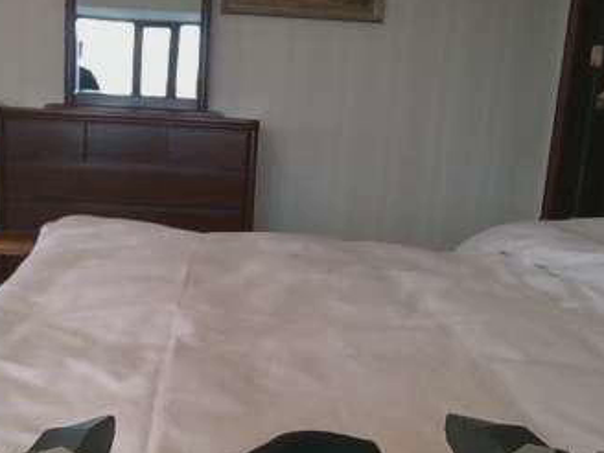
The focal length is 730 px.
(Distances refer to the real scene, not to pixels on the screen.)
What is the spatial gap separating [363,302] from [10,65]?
291.8 centimetres

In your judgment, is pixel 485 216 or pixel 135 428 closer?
pixel 135 428

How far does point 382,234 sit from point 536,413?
10.134 feet

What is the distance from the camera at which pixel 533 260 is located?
1.64 m

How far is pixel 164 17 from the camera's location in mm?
3505

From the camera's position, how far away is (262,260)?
1.37 meters

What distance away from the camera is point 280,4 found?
11.806 feet

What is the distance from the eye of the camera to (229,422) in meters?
0.65

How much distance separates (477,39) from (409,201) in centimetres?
87.2

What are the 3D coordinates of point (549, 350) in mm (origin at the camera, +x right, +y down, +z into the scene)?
(320, 162, 961)

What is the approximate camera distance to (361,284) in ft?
4.12

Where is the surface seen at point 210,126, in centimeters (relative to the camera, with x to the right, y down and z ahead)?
(-40.0, -43.4, 317.4)

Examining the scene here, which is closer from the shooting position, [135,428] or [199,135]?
[135,428]

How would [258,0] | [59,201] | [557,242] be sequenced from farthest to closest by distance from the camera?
[258,0]
[59,201]
[557,242]

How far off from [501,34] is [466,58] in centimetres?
20.9

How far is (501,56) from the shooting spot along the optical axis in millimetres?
3795

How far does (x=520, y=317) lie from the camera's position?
108.5 centimetres

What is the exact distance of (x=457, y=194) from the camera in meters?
3.87

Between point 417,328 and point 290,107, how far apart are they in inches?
109.58

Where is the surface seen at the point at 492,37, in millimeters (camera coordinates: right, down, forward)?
(948, -942, 3777)

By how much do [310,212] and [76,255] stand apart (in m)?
2.49

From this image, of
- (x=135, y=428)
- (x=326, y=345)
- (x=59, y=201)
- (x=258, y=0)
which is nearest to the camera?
(x=135, y=428)

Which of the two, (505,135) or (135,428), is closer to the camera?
(135,428)
